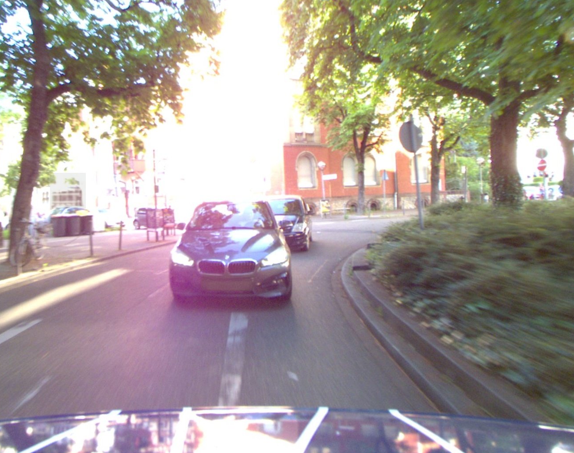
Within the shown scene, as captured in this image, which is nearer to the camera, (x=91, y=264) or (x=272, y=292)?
(x=272, y=292)

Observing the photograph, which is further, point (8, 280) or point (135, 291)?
point (8, 280)

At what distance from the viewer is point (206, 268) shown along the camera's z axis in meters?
5.36

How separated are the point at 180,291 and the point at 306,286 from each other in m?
3.00

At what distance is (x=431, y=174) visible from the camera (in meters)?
36.7

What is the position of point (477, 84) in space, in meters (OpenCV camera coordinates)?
(3.39, -2.67, 8.52)

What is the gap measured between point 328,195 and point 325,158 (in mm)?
2747

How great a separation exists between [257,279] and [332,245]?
8872mm

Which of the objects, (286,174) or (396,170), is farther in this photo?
(396,170)

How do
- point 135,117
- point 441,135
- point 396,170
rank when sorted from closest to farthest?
point 135,117 < point 441,135 < point 396,170

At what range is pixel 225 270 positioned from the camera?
5.36 meters

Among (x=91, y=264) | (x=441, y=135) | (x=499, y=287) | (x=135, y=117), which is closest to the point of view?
(x=499, y=287)

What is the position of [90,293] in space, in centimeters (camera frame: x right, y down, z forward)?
(-362, 127, 688)

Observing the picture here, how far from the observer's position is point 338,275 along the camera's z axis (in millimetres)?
8959

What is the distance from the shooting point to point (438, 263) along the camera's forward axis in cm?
534

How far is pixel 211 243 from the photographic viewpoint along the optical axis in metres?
5.99

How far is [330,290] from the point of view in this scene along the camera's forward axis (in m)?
7.53

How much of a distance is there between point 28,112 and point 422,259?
9213 mm

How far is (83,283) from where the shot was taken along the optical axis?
775 cm

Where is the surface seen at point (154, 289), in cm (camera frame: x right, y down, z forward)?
(-249, 120, 724)

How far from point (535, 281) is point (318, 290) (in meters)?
3.08

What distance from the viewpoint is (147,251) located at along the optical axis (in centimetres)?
1285

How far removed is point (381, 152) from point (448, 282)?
26413 mm
